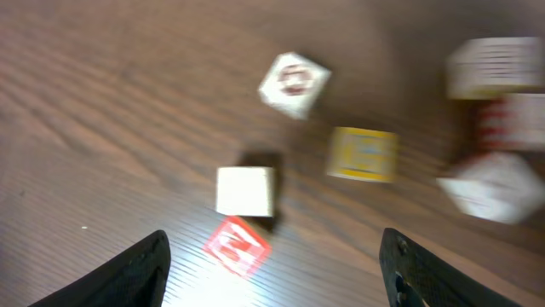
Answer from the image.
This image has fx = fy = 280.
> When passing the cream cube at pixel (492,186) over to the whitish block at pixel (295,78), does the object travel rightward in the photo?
no
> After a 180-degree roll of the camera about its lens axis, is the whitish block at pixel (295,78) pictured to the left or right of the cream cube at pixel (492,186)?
right
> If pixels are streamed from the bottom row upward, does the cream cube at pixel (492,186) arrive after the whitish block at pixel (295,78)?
no
